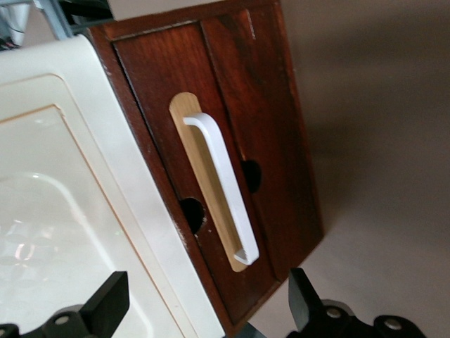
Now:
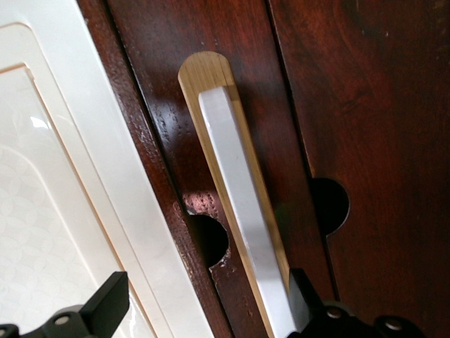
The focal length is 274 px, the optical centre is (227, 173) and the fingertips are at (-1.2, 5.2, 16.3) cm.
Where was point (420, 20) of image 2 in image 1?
[276, 75]
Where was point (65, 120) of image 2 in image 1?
[90, 144]
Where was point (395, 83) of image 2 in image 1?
[271, 105]
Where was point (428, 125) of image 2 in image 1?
[286, 125]
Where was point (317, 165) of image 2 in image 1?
[245, 153]
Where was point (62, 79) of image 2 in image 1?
[87, 115]
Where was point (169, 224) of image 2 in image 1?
[169, 211]
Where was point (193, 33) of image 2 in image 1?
[174, 81]
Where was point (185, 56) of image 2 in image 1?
[171, 95]
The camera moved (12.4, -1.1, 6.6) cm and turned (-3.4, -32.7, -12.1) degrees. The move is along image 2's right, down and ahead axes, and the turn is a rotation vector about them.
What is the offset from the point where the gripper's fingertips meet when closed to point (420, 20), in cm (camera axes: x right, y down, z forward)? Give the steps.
Same point in image 1: (276, 75)
Lens distortion: small
Without the rotation = (276, 75) rotated by (3.4, 32.7, 12.1) degrees = (520, 53)
Shift in x = 520 - 420 = 100 px
Pixels from centre = 520 - 227 = 293 px
Depth = (focal length × move right - pixels from centre × move ahead) / shift = (274 × 12.4 - 293 × 6.6) / 100 = (3397.6 - 1933.8) / 100 = 1463.8 / 100 = 14.6 cm
Right of the camera ≈ 10.4 cm
Down from the camera ≈ -8.2 cm
Offset = (right, down, depth) - fingertips = (10.4, -8.2, 14.6) - (-1.2, 5.2, 16.3) = (11.6, -13.4, -1.7) cm
Is that point where the fingertips would close? no
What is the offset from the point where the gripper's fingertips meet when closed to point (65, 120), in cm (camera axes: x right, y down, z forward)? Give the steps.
Same point in image 1: (90, 144)
Lens distortion: small
Without the rotation = (90, 144) rotated by (3.4, 32.7, 12.1) degrees = (265, 121)
Shift in x = 265 - 65 = 200 px
Pixels from centre = 265 - 227 = 38 px
Depth = (focal length × move right - pixels from centre × move ahead) / shift = (274 × 12.4 - 38 × 6.6) / 200 = (3397.6 - 250.8) / 200 = 3146.8 / 200 = 15.7 cm
Right of the camera = (x - centre x) × depth / focal length = (65 - 227) × 15.7 / 274 = -9.3 cm
Down from the camera = (y - centre y) × depth / focal length = (120 - 173) × 15.7 / 274 = -3.0 cm
Offset = (right, down, depth) - fingertips = (-9.3, -3.0, 15.7) - (-1.2, 5.2, 16.3) = (-8.1, -8.2, -0.6) cm
Is that point where the fingertips would close? no
